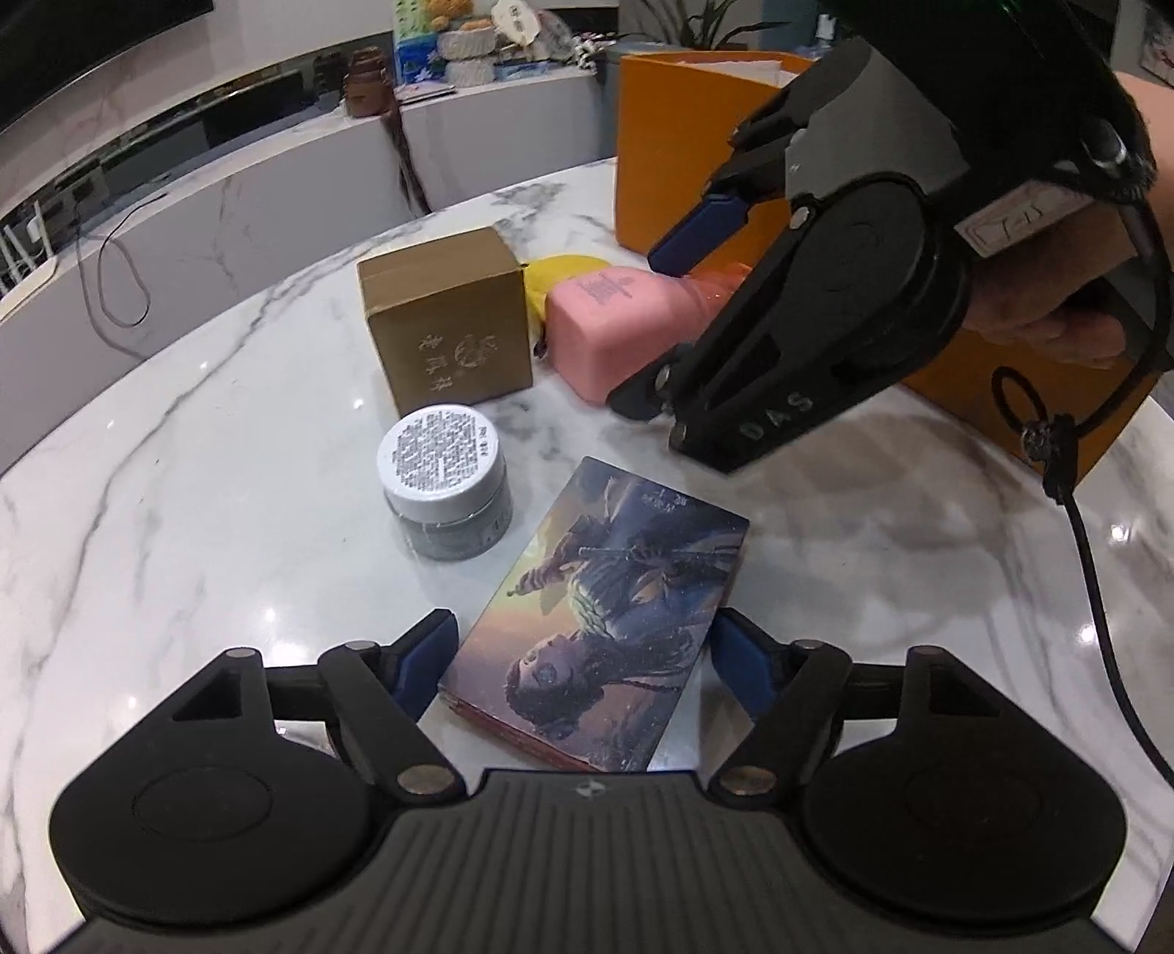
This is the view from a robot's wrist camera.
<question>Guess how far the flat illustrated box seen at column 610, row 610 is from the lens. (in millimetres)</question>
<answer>139</answer>
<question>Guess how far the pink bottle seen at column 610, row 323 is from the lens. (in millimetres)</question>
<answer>193</answer>
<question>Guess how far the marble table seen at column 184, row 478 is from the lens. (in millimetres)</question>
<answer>200</answer>
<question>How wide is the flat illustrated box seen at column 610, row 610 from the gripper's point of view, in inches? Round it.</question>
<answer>2</answer>
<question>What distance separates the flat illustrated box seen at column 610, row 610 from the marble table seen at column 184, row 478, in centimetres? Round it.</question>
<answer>20</answer>
